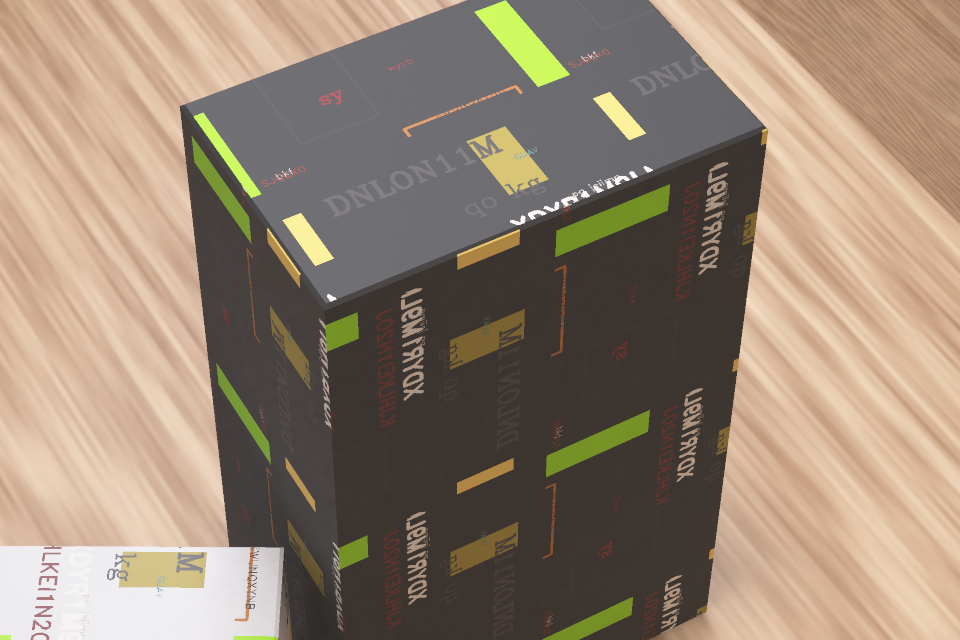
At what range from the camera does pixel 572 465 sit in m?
0.538

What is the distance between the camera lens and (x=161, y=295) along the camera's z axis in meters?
0.683

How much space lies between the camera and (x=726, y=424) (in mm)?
559

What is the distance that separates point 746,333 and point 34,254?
19.7 cm

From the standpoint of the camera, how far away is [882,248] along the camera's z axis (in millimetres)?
696

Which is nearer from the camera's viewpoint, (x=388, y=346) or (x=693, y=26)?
(x=388, y=346)

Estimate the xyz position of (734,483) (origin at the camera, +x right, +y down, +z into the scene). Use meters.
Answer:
(0.065, 0.042, 0.641)

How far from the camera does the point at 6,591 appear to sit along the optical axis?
0.527 meters

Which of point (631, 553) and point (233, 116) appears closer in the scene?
point (233, 116)

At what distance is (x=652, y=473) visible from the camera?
0.557 m

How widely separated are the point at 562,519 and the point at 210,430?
135 mm

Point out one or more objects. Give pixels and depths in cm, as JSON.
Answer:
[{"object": "box", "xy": [479, 320], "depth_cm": 48.5}]

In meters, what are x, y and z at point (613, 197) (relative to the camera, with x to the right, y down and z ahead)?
(0.026, -0.023, 0.481)

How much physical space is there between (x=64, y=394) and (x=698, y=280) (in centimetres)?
21.3

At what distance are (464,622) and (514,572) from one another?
0.016 metres

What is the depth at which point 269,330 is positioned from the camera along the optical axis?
49.8 centimetres

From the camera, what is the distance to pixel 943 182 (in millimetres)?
2005
